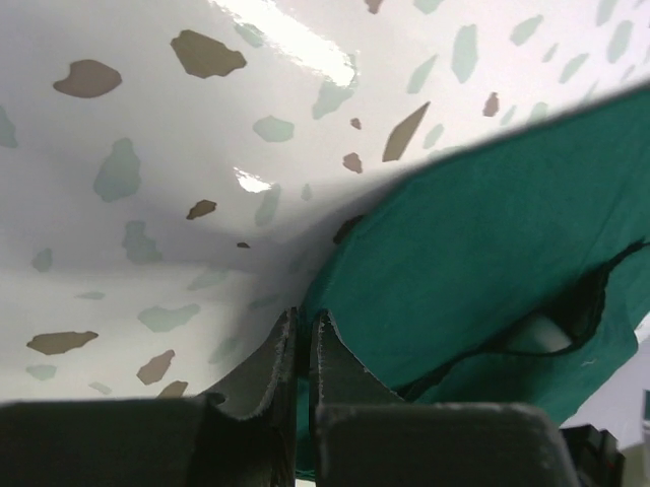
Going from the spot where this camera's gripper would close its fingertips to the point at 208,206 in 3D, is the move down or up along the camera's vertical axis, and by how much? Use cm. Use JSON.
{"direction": "up", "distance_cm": 3.8}

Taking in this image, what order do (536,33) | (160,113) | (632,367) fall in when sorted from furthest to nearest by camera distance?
(632,367) > (536,33) > (160,113)

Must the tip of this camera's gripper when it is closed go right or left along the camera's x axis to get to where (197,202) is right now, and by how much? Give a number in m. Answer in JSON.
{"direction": "left", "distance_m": 0.035}

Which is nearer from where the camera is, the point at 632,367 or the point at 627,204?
the point at 627,204

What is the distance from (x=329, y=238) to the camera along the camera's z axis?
6.59 inches

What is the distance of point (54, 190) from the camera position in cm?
10.5

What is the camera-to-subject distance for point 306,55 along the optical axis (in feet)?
0.378

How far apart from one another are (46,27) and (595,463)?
1.147 feet

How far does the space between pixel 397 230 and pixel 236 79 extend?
10.0 centimetres

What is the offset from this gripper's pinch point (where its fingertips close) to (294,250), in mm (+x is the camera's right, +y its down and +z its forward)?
(-7, -23, 13)

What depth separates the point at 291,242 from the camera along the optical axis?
0.158 m

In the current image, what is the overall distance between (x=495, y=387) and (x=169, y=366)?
10.79 inches

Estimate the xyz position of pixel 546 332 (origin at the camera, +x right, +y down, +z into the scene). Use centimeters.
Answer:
(18.0, 7.2, 32.9)

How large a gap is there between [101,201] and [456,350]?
0.268 metres

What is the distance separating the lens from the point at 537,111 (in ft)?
0.598

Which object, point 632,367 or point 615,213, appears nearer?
point 615,213

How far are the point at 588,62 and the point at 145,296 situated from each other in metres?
0.213

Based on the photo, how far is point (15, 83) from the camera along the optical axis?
0.088 metres

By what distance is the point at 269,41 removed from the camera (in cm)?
10.8

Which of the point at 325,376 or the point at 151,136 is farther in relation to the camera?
the point at 151,136

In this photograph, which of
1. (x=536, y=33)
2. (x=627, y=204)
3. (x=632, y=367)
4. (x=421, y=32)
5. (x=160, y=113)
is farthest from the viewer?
(x=632, y=367)

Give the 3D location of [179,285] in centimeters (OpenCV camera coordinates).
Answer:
(-5.6, 1.4, 14.4)

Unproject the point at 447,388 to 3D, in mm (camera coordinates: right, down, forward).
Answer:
(95, 116, 325)

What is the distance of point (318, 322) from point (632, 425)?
3.112ft

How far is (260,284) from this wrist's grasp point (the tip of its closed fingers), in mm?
28

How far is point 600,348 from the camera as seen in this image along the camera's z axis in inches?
13.78

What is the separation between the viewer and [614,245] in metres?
0.334
